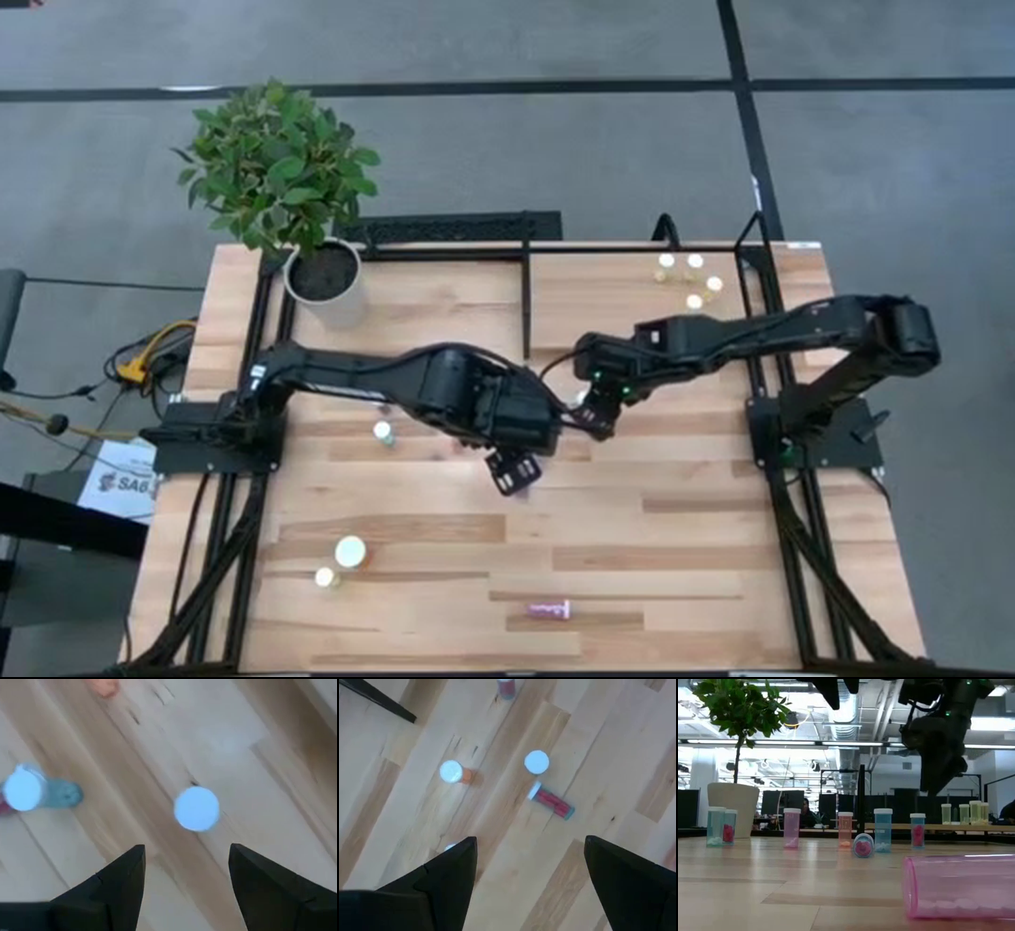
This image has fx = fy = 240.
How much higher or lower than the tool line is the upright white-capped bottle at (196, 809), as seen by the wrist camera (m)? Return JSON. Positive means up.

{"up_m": 0.010}

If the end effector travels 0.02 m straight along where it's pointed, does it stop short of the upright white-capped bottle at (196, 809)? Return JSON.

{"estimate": true}

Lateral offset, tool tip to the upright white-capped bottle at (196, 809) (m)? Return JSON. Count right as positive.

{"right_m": 0.007}

